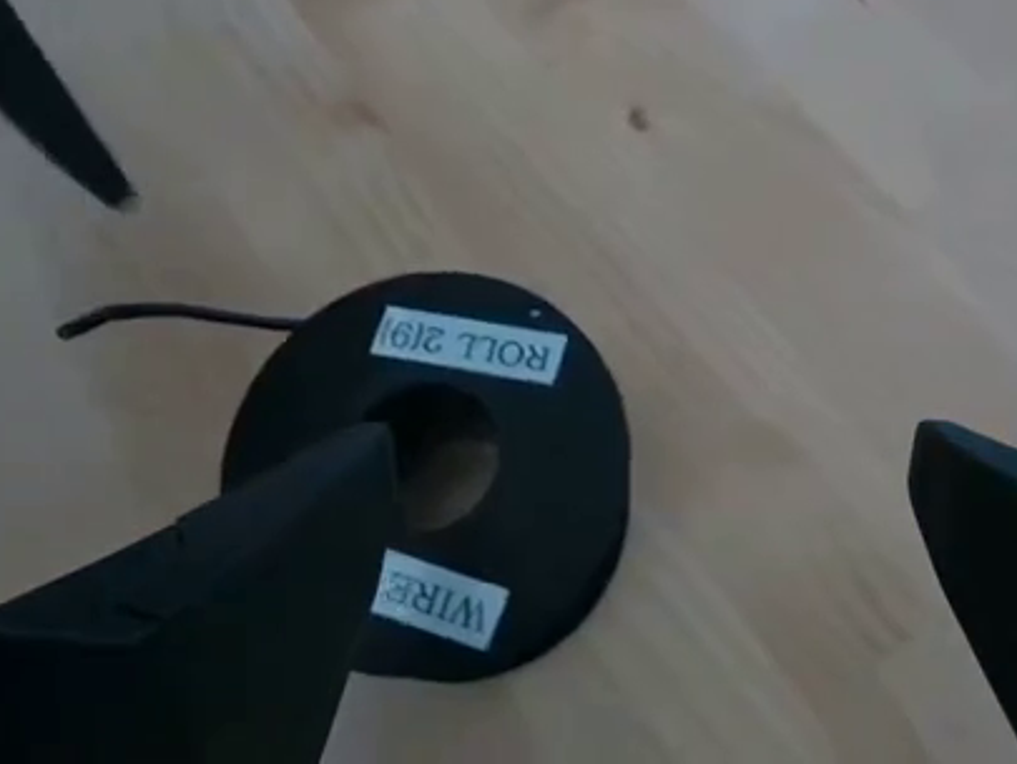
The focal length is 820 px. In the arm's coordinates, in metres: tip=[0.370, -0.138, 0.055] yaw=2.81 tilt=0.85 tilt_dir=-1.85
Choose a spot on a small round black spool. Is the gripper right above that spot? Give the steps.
Small round black spool: pixel (536, 541)
Spot straight below the gripper: (646, 544)
Error right in the image ~ -0.017 m
Error up in the image ~ -0.007 m
Image right, in the arm's axes = (cos(yaw), sin(yaw)) = (cos(2.81), sin(2.81)) = (-0.946, 0.326)
Image up, in the arm's axes = (-sin(yaw), cos(yaw)) = (-0.326, -0.946)
Move = error right * image right + error up * image up = -0.017 * (-0.946, 0.326) + (-0.007) * (-0.326, -0.946) = (0.018, 0.001) m
Target = tip + move = (0.370, -0.138) + (0.018, 0.001) = (0.388, -0.137) m
Length of the move = sqrt(0.018**2 + 0.001**2) = 0.018 m
Lined up (within 0.02 m)? 0.018 < 0.02, so yes
